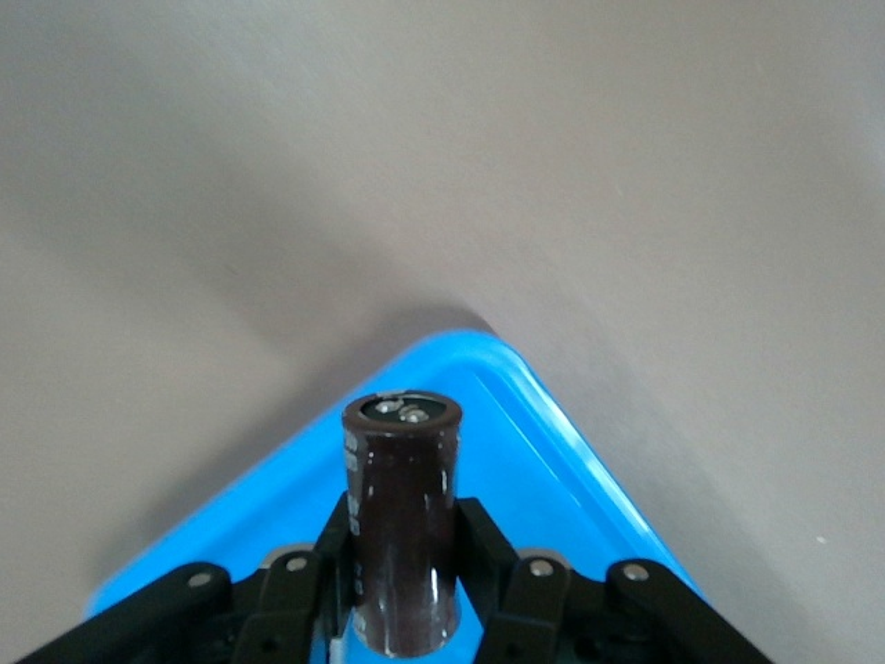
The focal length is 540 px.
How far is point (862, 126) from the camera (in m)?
0.26
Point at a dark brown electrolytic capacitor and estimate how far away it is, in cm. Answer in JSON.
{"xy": [401, 435], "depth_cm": 11.9}
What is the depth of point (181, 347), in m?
0.27
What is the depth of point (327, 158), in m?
0.25
